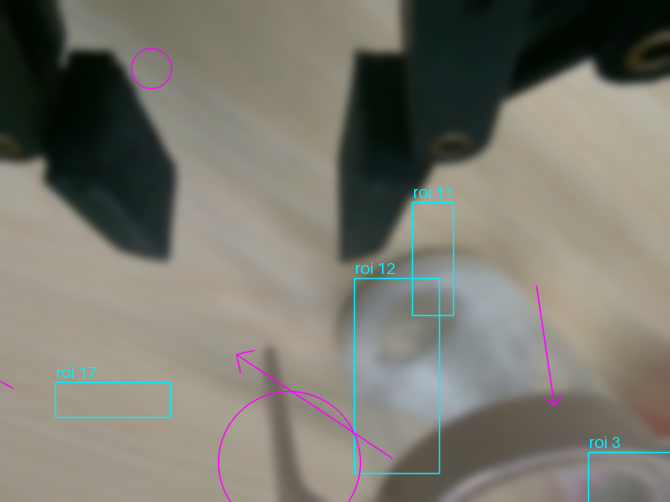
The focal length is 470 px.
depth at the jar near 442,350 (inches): 6
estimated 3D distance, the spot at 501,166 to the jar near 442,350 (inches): 3
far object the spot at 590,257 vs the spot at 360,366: spot at 590,257
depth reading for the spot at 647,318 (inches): 9
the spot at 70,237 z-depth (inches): 6
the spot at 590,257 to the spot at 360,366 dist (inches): 4
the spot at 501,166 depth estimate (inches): 7
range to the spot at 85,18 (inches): 5
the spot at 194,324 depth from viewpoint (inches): 7
